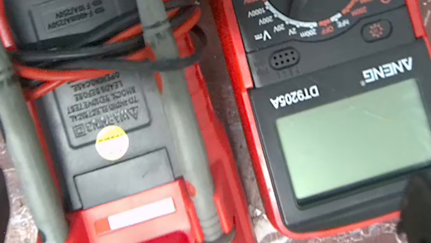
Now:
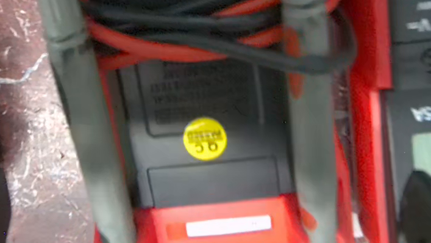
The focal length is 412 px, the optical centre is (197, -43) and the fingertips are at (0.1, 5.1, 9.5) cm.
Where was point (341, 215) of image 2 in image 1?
[223, 186]
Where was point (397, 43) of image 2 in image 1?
[250, 52]
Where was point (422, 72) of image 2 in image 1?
[272, 70]
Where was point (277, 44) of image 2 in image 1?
[147, 57]
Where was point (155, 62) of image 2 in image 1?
[67, 87]
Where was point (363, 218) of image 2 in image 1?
[263, 202]
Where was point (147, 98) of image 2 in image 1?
[66, 118]
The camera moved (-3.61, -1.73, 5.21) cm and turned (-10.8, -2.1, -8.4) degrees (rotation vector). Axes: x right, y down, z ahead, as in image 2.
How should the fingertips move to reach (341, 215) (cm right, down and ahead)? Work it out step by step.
In image 1: (223, 186)
Lens distortion: small
Corrected for the turn = (223, 186) rotated by (10.8, 2.1, 8.4) degrees = (210, 96)
Parallax in x = 210 - 341 = -131 px
Pixels from centre = 210 - 197 = 13 px
Depth = (focal length × move right - pixels from centre × move ahead) / parallax = (412 × (-3.61) - 13 × 5.21) / (-131) = (-1487.32 - 67.73) / (-131) = -1555.05 / (-131) = 11.9 cm
Right of the camera ≈ 4.2 cm
Down from the camera ≈ 7.0 cm
From the fingertips = (right, down, depth) - fingertips = (4.2, 7.0, 11.9) - (0.1, 5.1, 9.5) = (4.1, 1.9, 2.4) cm
Between the fingers? no
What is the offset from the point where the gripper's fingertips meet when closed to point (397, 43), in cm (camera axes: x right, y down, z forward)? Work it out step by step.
In image 1: (250, 52)
Lens distortion: small
Corrected for the turn = (250, 52) rotated by (10.8, 2.1, 8.4) degrees = (255, -19)
Parallax in x = 255 - 397 = -142 px
Pixels from centre = 255 - 197 = 58 px
Depth = (focal length × move right - pixels from centre × move ahead) / parallax = (412 × (-3.61) - 58 × 5.21) / (-142) = (-1487.32 - 302.18) / (-142) = -1789.5 / (-142) = 12.6 cm
Right of the camera = (x - centre x) × depth / focal length = (397 - 197) × 12.6 / 412 = 6.1 cm
Down from the camera = (y - centre y) × depth / focal length = (43 - (-43)) × 12.6 / 412 = 2.6 cm
From the fingertips = (right, down, depth) - fingertips = (6.1, 2.6, 12.6) - (0.1, 5.1, 9.5) = (6.0, -2.5, 3.1) cm
Between the fingers? no
